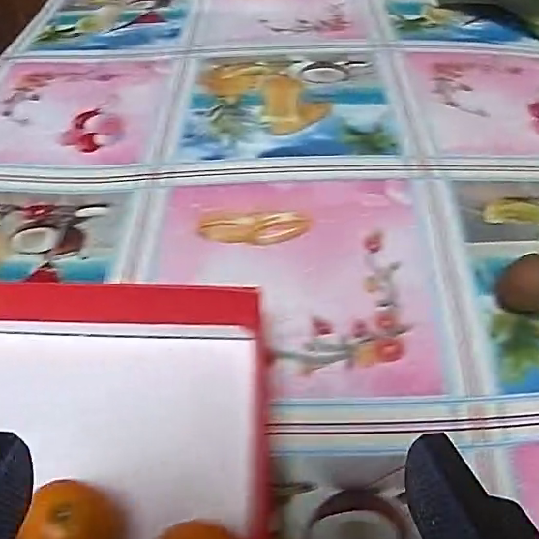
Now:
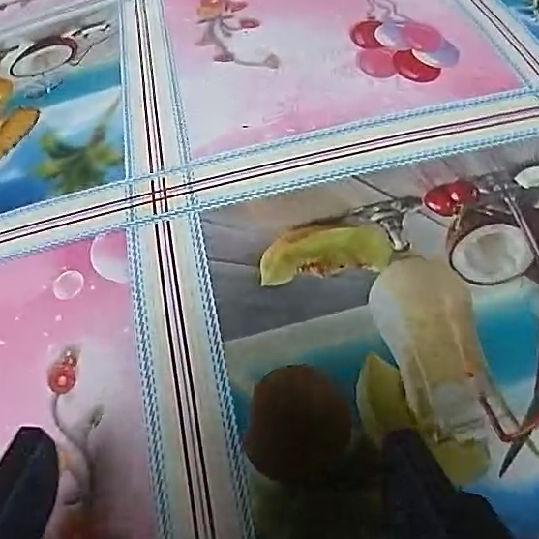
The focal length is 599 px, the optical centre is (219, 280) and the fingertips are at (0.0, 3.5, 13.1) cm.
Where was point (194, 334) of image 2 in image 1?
[450, 236]
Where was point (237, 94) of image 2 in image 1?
[463, 126]
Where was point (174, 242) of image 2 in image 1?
[437, 192]
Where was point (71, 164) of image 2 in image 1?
[362, 140]
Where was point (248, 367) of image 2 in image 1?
[478, 256]
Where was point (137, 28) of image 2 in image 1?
[391, 72]
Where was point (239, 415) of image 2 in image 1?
[478, 277]
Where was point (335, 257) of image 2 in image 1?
[523, 216]
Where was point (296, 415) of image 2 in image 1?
[526, 279]
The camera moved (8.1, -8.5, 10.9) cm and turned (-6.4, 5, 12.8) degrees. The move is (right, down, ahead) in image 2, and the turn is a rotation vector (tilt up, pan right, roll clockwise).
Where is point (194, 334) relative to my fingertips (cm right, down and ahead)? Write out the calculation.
In image 1: (450, 236)
Lens distortion: large, but it mostly cancels out here
Without the rotation = (450, 236) rotated by (6.4, -5, -12.8) degrees = (373, 126)
Parallax in y = 126 - 334 = -208 px
Pixels from centre = 126 - 280 = -154 px
Depth = (focal length * move down - pixels from centre * move ahead) / parallax = (599 * (-8.5) - (-154) * 10.9) / (-208) = (-5091.5 - (-1678.6)) / (-208) = -3412.9 / (-208) = 16.4 cm
Right of the camera = (x - centre x) * depth / focal length = (194 - 219) * 16.4 / 599 = -0.7 cm
Down from the camera = (y - centre y) * depth / focal length = (334 - 280) * 16.4 / 599 = 1.5 cm
Offset = (right, down, depth) - fingertips = (-0.7, 1.5, 16.4) - (0.0, 3.5, 13.1) = (-0.7, -2.0, 3.3) cm
Would the fingertips close on that exact spot? no
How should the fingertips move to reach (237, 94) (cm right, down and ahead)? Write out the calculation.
In image 1: (463, 126)
Lens distortion: too large to triangulate
Estimated depth ≈ 20.8 cm
Right of the camera ≈ 0.6 cm
Down from the camera ≈ -6.7 cm
Offset = (right, down, depth) - fingertips = (0.6, -6.7, 20.8) - (0.0, 3.5, 13.1) = (0.6, -10.2, 7.7) cm
Would the fingertips close on that exact spot? no
